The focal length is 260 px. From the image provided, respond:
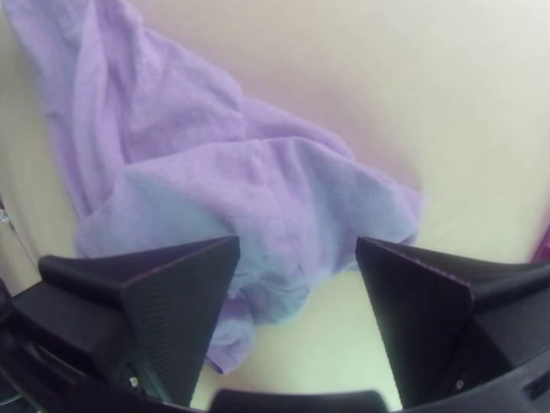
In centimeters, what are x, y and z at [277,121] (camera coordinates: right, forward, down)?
(0.1, 13.5, -4.5)

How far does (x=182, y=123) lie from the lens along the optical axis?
0.427ft

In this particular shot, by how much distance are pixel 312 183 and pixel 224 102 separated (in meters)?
0.06

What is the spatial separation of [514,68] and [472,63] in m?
0.05

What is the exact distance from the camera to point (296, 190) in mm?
124

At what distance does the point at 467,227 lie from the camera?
16.2 cm

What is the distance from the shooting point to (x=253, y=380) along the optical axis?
0.755 ft

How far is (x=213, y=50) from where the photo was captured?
6.22 inches

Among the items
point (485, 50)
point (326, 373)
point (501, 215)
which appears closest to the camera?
point (485, 50)

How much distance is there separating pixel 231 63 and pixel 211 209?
10.7 centimetres

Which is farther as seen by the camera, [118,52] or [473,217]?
[473,217]

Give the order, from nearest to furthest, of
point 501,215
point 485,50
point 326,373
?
point 485,50, point 501,215, point 326,373

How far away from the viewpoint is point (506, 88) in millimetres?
129

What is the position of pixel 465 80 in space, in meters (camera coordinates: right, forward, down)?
(0.137, 0.136, -0.088)

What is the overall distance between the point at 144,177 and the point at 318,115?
0.364ft

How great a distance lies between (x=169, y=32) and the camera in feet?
0.52

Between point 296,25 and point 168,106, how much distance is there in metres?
0.10

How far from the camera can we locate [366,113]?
0.15m

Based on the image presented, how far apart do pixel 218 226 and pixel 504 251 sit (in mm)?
230

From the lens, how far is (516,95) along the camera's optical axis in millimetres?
128

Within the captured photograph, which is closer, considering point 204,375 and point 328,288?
point 328,288

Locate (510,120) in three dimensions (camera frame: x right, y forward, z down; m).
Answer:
(0.184, 0.135, -0.062)

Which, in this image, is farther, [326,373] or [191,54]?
[326,373]
